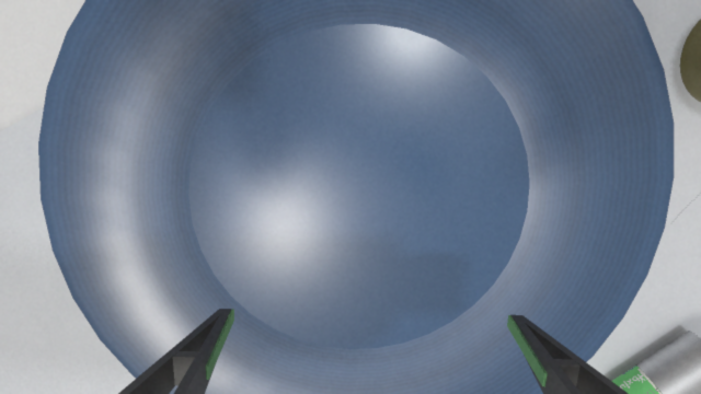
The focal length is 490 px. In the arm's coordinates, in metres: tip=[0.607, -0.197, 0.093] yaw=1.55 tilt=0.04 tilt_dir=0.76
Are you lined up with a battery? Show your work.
Battery: pixel (667, 369)
Going straight down, the gripper lands at: (360, 237)
Error right in the picture ≈ 0.151 m
Error up in the picture ≈ -0.060 m
Picture right, in the arm's axes = (cos(yaw), sin(yaw)) = (cos(1.55), sin(1.55)) = (0.021, 1.000)
Picture up, in the arm's axes = (-sin(yaw), cos(yaw)) = (-1.000, 0.021)
Move = error right * picture right + error up * picture up = 0.151 * (0.021, 1.000) + (-0.060) * (-1.000, 0.021) = (0.063, 0.150) m
Goal = tip + move = (0.607, -0.197) + (0.063, 0.150) = (0.670, -0.047) m
Distance to move = sqrt(0.063^2 + 0.150^2) = 0.163 m
Lined up (within 0.02 m)? 0.163 >= 0.02, so no
